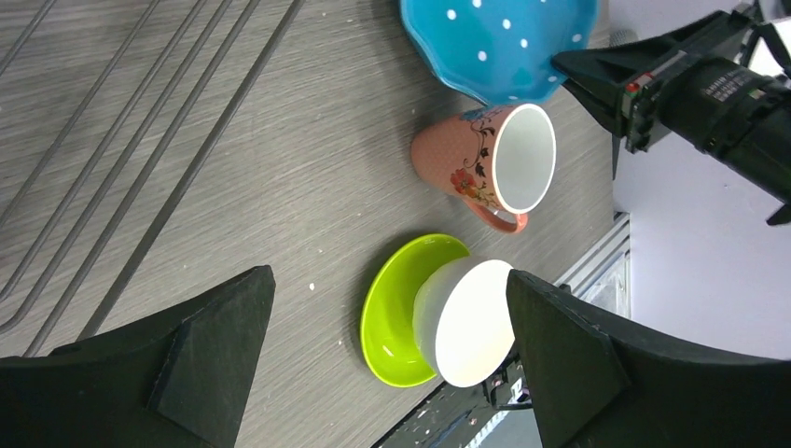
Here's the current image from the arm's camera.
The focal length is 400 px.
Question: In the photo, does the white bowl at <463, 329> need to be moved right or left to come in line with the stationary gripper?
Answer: left

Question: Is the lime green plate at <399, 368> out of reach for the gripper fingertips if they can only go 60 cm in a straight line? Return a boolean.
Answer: false

